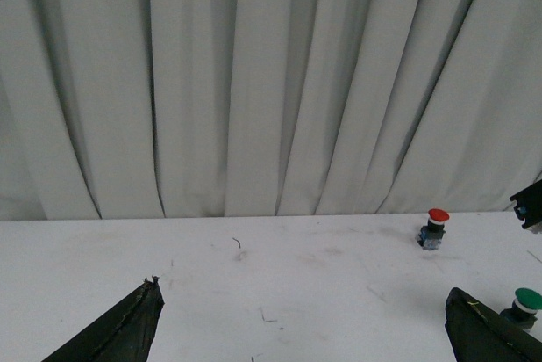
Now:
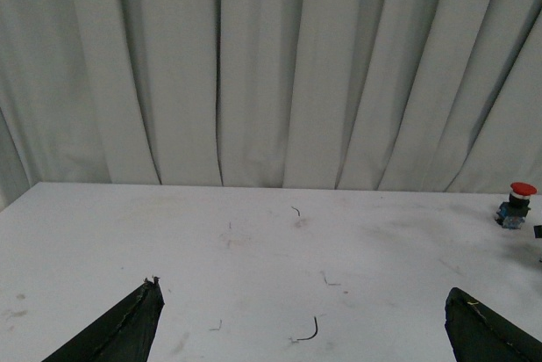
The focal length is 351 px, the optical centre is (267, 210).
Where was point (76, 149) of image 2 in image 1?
[5, 187]
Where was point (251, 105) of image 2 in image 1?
[188, 143]
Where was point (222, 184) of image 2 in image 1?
[164, 215]
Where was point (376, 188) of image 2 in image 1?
[313, 213]
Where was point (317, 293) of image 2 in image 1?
[255, 331]
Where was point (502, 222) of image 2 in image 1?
[422, 244]
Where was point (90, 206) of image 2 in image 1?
[24, 247]
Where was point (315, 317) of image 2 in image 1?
[252, 358]
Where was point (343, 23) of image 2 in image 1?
[273, 69]
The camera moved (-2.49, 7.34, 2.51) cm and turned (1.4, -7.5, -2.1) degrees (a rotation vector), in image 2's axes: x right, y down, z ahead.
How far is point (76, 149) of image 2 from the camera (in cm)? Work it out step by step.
Match in image 1: (5, 187)
Lens distortion: small
Without the rotation = (5, 187) rotated by (-1.4, 7.5, 2.1) degrees = (72, 189)
Disparity in y = 189 - 149 = 40 px
Pixels from centre = 189 - 210 = -21 px
Depth = (focal length * move down - pixels from centre * move ahead) / disparity = (351 * 7.34 - (-21) * 2.51) / 40 = (2576.34 - (-52.71)) / 40 = 2629.05 / 40 = 65.7 cm
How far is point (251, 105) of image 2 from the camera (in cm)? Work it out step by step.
Match in image 1: (188, 143)
Lens distortion: small
Without the rotation = (188, 143) rotated by (-1.4, 7.5, 2.1) degrees = (238, 151)
Disparity in y = 151 - 105 = 46 px
Pixels from centre = 151 - 210 = -59 px
Depth = (focal length * move down - pixels from centre * move ahead) / disparity = (351 * 7.34 - (-59) * 2.51) / 46 = (2576.34 - (-148.09)) / 46 = 2724.43 / 46 = 59.2 cm
